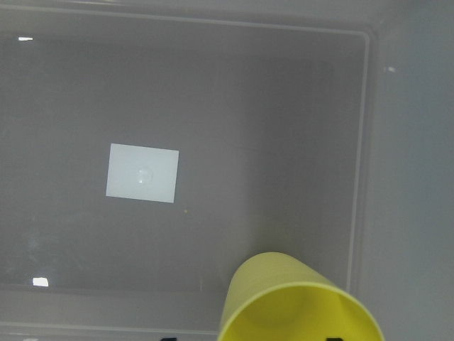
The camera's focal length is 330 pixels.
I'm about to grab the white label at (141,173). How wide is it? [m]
0.045 metres
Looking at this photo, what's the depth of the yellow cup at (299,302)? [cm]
21.9 centimetres
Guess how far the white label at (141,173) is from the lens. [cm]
22.0 centimetres
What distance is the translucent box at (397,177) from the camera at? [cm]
22.5 centimetres
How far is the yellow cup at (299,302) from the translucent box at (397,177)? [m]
0.108 metres
